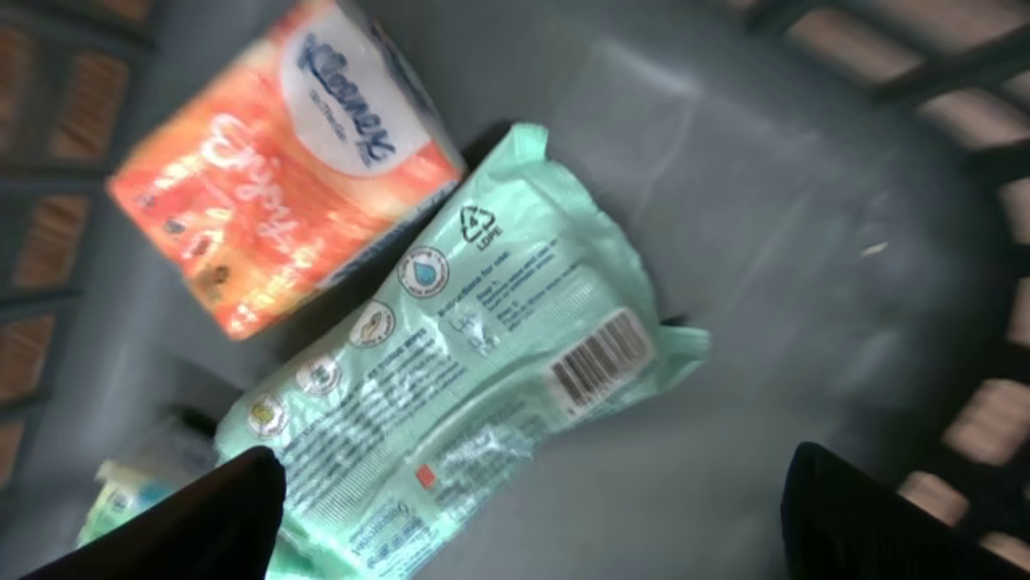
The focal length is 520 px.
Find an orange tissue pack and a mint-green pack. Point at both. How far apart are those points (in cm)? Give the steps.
Orange tissue pack: pixel (292, 153), depth ≈ 12.1 cm
Mint-green pack: pixel (467, 387), depth ≈ 13.6 cm
Difference in the image plane ≈ 6.9 cm
Depth difference = 13.6 - 12.1 = 1.5 cm
Total distance = √(difference in the image plane² + depth difference²) = √(6.9² + 1.5²) = 7.1 cm
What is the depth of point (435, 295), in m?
0.131
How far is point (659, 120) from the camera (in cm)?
14.2
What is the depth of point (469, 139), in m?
0.145
